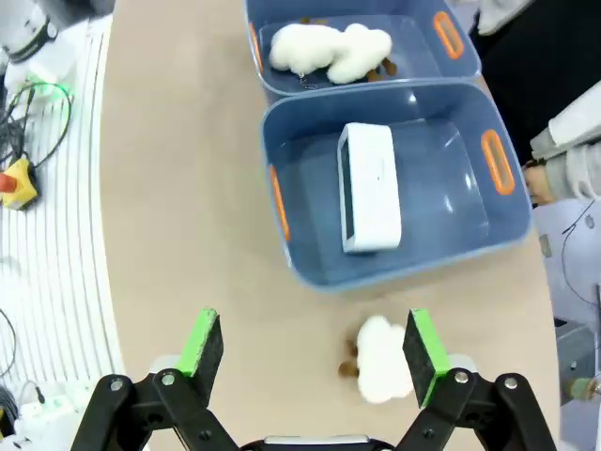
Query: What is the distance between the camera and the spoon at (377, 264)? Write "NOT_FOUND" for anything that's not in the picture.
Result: NOT_FOUND
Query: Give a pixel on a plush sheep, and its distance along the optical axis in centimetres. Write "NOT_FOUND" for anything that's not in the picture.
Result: (381, 357), 33.9cm
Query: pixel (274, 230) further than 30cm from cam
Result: Yes
